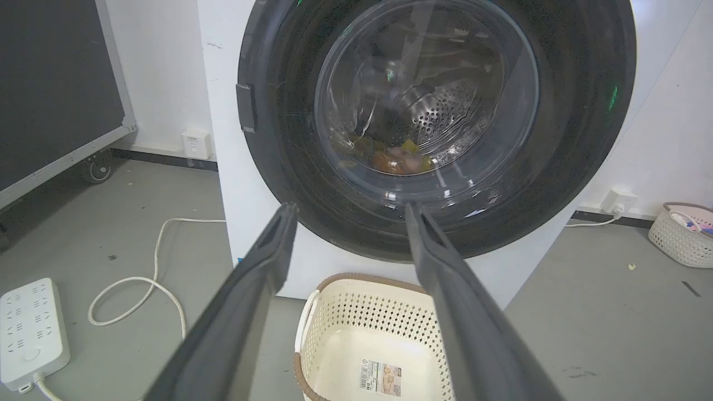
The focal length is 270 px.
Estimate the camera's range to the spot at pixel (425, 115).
approximately 0.426 metres
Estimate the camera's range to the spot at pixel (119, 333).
approximately 0.548 metres
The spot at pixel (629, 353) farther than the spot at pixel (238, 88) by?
approximately 0.286 metres
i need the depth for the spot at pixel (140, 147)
approximately 1.073 metres
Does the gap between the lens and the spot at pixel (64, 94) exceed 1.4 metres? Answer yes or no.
no
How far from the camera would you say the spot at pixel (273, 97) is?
approximately 0.360 metres
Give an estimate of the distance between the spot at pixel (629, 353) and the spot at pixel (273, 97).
approximately 0.995 metres
